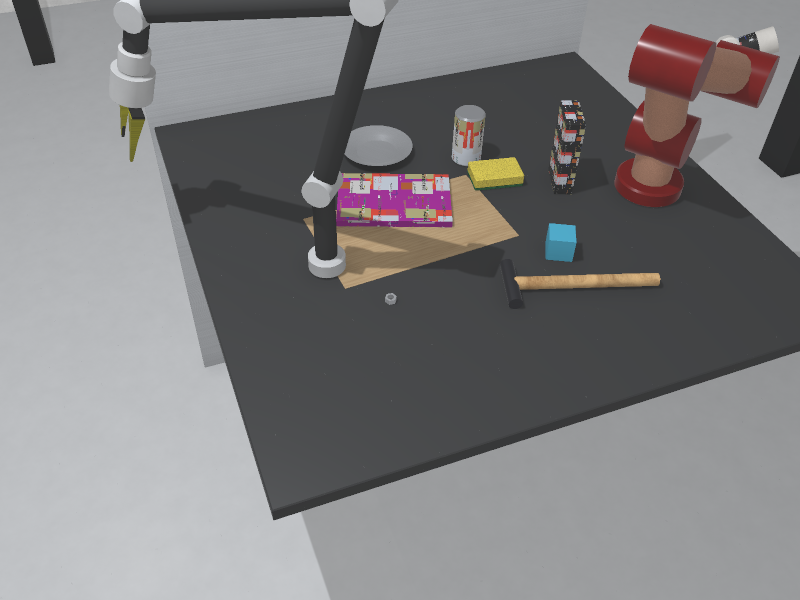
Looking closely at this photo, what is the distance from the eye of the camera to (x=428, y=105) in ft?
6.541

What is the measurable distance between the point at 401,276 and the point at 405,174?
30.9 centimetres

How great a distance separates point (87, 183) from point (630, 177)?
88.18 inches

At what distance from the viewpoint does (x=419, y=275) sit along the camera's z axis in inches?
61.30

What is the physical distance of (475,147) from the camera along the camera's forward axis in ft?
5.837

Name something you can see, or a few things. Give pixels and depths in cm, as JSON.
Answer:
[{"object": "book", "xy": [394, 200], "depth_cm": 169.6}, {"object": "cube", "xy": [560, 242], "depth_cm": 156.2}]

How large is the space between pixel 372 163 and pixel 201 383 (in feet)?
3.353

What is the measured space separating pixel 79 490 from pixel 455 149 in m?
1.367

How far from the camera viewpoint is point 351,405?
4.367 ft

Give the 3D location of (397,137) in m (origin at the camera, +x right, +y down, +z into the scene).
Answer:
(-0.006, -0.376, 1.867)

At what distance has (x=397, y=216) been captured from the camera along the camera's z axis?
1.658m

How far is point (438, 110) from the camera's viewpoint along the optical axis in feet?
6.491

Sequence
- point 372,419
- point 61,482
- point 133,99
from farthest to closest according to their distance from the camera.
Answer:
point 61,482 > point 133,99 > point 372,419

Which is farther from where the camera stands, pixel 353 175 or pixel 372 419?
pixel 353 175

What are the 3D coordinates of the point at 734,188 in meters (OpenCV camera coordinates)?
(1.335, -0.445, 3.224)

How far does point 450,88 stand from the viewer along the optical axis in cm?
205.3

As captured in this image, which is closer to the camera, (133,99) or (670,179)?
(133,99)

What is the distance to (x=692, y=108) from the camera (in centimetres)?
364.6
